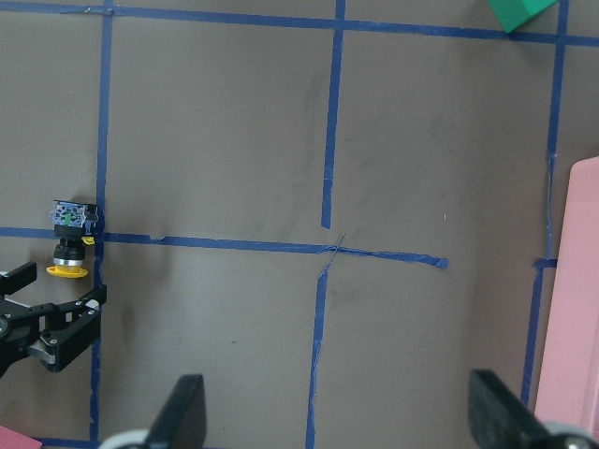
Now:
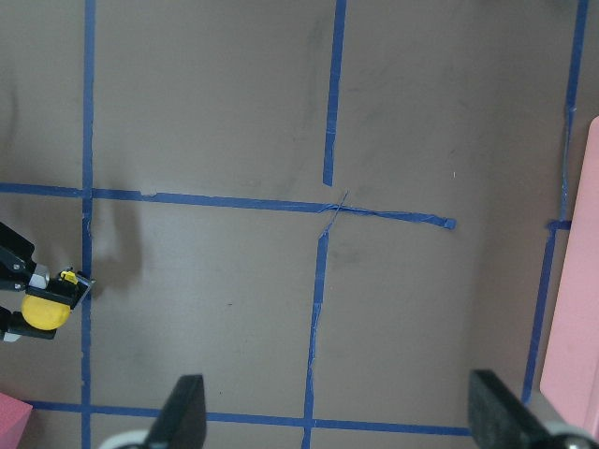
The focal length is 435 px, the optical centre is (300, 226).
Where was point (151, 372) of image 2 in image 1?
[157, 409]
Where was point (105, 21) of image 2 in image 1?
[119, 80]
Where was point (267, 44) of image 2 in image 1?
[268, 99]
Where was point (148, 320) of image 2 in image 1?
[155, 358]
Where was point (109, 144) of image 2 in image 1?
[121, 191]
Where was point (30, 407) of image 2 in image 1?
[40, 444]
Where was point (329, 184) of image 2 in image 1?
[327, 227]
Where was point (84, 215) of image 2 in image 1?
[96, 258]
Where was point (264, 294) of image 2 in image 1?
[266, 331]
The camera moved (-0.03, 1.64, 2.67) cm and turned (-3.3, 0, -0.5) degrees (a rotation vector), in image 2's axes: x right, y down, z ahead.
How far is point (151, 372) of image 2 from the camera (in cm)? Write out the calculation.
Same point in image 1: (157, 409)
Lens distortion: small
Without the rotation = (157, 409) rotated by (3.3, 0, 0.5) degrees = (159, 379)
Shift in x = 159 - 151 = 8 px, too small to triangulate
Estimated depth ≈ 46.7 cm
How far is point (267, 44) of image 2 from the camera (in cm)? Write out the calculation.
Same point in image 1: (268, 99)
Lens distortion: small
Without the rotation = (268, 99) rotated by (3.3, 0, 0.5) degrees = (269, 71)
Shift in y = 71 - 44 = 27 px
Pixels from centre = 71 - 226 = -155 px
Depth = (focal length * move down - pixels from centre * move ahead) / shift = (435 * 1.64 - (-155) * 2.67) / 27 = (713.4 - (-413.85)) / 27 = 1127.25 / 27 = 41.8 cm
